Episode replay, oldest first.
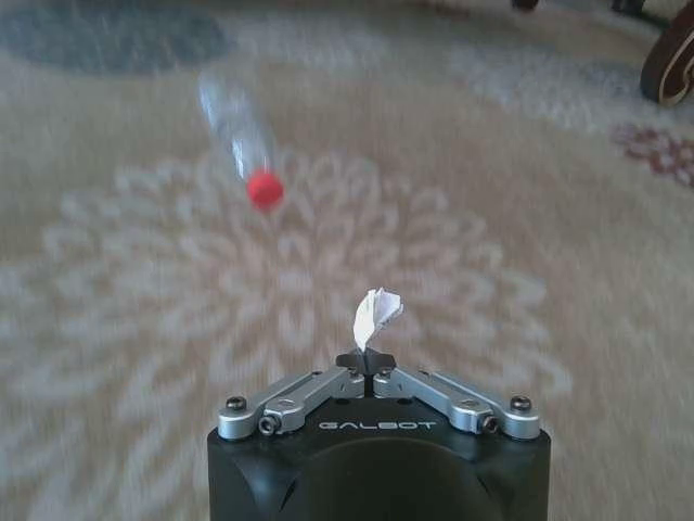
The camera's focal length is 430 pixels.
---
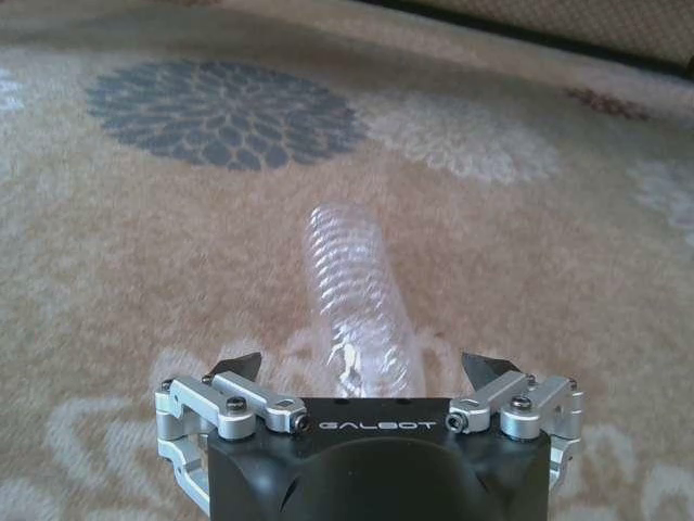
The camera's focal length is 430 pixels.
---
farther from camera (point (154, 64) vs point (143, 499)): point (154, 64)
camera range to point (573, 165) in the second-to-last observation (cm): 58.4
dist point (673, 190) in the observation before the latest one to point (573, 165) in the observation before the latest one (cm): 13.9
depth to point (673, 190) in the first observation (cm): 57.3
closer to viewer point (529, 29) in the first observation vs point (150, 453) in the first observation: point (150, 453) in the first observation
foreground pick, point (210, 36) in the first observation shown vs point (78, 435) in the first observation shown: point (78, 435) in the first observation shown
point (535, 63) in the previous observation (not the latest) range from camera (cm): 91.1
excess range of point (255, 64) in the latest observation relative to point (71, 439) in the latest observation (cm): 51.0
